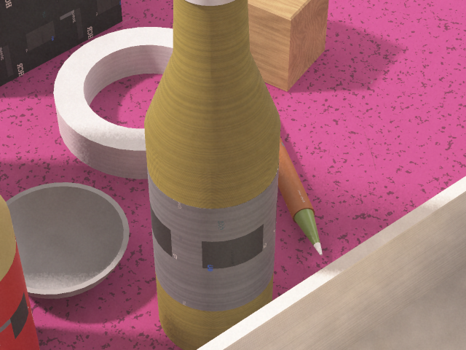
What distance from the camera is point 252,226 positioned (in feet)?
1.62

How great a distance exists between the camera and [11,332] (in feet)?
1.64

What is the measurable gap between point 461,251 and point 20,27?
0.997 feet

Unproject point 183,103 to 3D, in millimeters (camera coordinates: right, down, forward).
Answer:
(-20, -29, 450)

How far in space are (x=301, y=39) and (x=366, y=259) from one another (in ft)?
0.69

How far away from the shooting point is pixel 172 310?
0.55 metres

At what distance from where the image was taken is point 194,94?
1.463ft

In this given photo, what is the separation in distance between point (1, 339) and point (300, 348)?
14.1cm

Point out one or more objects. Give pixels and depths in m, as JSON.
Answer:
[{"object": "bowl", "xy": [67, 238], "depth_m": 0.610}]

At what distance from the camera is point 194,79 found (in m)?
0.44

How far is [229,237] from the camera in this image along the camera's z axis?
493 mm

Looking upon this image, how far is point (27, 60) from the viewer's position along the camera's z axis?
704 mm

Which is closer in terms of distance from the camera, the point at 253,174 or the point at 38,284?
the point at 253,174

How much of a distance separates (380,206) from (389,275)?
0.10 m

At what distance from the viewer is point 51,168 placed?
2.140 ft

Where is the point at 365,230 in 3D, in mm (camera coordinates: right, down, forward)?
(75, 32, 620)

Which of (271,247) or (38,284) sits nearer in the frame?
(271,247)
